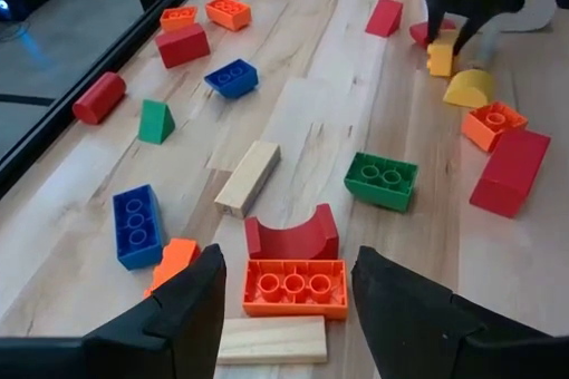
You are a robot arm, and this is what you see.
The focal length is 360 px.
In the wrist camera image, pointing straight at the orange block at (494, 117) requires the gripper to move up.
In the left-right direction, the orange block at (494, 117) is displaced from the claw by 18 cm right.
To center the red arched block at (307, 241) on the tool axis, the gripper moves 3 cm right and 6 cm down.
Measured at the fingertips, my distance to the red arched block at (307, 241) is 15 cm.
